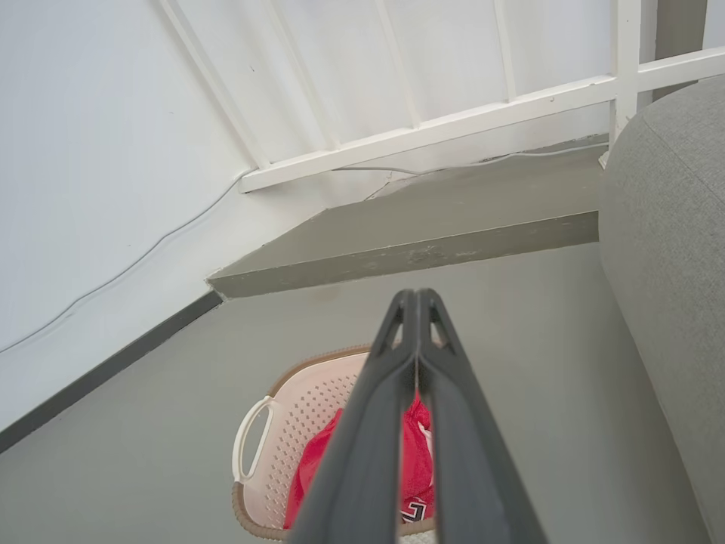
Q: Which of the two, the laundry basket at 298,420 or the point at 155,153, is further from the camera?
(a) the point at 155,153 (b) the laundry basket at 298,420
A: a
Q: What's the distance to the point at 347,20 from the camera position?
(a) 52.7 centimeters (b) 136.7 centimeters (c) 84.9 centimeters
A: c
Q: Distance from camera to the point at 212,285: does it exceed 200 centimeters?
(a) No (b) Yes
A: a
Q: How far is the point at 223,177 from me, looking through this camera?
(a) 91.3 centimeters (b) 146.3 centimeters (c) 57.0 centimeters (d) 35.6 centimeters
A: a
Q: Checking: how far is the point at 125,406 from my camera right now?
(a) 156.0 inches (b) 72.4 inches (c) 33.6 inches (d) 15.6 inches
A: c
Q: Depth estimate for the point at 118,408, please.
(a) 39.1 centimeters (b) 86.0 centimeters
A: b
